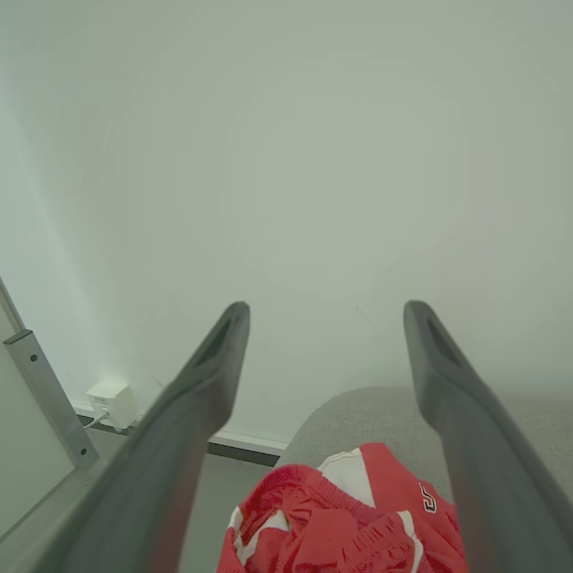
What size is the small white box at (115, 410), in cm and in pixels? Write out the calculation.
Actual span ≈ 11.8 cm
Endpoints: (105, 381), (122, 429)
Span in the image = √((122 - 105)² + (429 - 381)²) = 51 px
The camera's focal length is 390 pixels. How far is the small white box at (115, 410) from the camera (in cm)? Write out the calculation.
Depth = focal length · actual span / span in the image = 390 · 11.8 / 51 = 90.2 cm
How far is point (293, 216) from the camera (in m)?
0.564
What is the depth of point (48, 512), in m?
0.712
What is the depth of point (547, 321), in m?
0.487
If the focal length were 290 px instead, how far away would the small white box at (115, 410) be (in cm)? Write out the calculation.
Depth = focal length · actual span / span in the image = 290 · 11.8 / 51 = 67.1 cm
